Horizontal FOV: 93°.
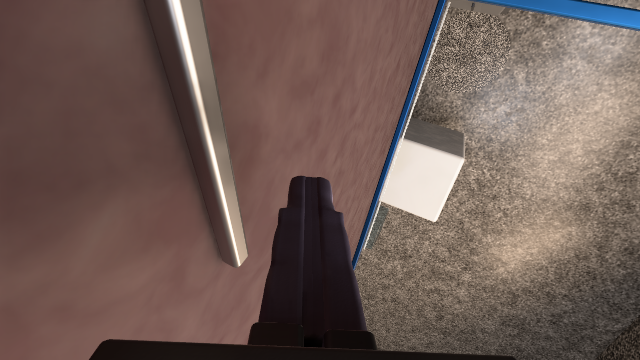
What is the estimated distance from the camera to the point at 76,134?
0.10 meters

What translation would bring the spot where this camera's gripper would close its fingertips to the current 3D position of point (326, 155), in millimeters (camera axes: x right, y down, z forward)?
(14, -35, 200)

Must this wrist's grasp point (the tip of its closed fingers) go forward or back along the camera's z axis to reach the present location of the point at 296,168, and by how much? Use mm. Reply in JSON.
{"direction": "forward", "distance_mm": 126}

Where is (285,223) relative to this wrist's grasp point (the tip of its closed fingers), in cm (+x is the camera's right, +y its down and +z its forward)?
(-0.8, 1.1, -5.0)

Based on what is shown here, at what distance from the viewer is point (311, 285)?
8.9cm

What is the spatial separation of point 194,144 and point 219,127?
1.4 centimetres

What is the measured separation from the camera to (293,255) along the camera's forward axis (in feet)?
0.33

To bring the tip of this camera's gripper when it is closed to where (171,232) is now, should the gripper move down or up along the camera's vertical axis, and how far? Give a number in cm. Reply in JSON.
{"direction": "down", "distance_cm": 2.2}

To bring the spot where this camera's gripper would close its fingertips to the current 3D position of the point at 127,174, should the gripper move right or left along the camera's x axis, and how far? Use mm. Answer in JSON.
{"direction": "left", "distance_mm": 74}

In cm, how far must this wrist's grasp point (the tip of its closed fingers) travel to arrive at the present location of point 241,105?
6.5

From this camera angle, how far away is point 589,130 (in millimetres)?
1789

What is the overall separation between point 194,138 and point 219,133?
11 millimetres

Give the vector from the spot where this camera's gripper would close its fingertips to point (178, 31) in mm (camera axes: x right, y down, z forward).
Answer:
(-44, -58, -62)

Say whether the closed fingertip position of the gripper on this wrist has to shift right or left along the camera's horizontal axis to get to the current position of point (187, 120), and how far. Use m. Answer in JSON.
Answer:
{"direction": "left", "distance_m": 0.053}

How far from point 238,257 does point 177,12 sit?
0.15 metres

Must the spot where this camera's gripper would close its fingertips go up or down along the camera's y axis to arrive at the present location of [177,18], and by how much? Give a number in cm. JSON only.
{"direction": "up", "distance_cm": 6.1}

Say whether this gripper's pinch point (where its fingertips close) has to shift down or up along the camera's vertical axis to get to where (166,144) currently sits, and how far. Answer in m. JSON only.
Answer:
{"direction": "up", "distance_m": 0.022}

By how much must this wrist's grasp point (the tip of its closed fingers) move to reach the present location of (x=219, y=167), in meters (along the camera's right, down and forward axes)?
(-0.045, -0.012, -0.014)

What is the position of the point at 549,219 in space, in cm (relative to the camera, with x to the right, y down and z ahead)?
(153.9, 26.5, 204.1)

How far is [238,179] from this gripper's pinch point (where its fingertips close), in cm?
6.2
